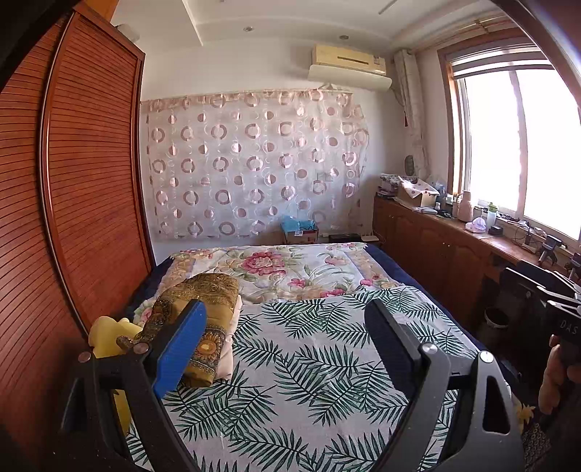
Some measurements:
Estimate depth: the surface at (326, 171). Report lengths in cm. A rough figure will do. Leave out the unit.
205
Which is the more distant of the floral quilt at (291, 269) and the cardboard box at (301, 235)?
cardboard box
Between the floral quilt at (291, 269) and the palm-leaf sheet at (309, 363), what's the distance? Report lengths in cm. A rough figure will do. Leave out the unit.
88
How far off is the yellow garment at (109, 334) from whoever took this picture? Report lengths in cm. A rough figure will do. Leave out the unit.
41
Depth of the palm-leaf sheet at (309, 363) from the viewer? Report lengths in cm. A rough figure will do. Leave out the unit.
36
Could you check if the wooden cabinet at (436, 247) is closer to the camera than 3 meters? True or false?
True.
